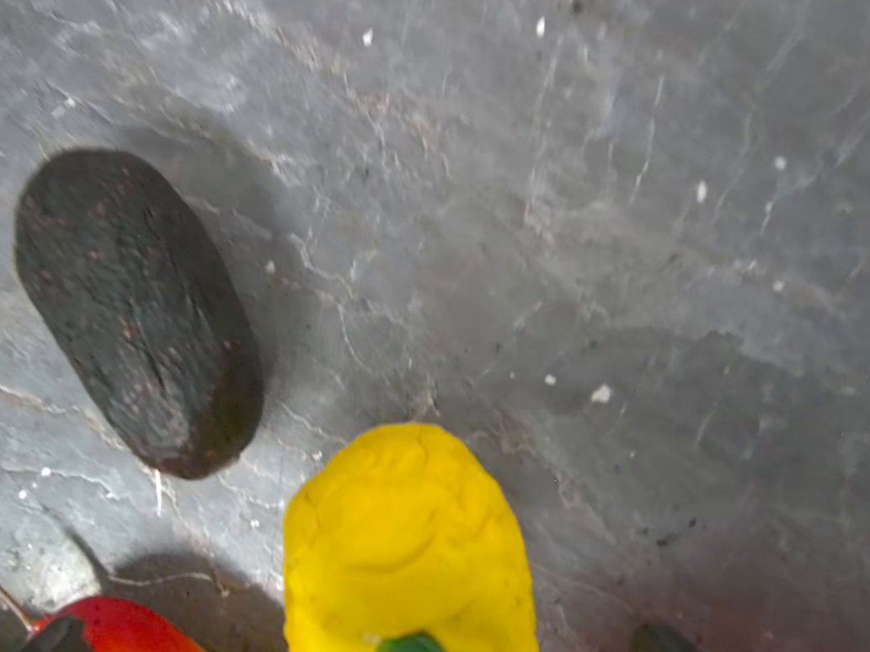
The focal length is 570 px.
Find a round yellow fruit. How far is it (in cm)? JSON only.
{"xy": [410, 621], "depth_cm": 11.6}
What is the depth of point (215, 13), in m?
0.19
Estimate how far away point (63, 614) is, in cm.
15.6
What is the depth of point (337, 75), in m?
0.19
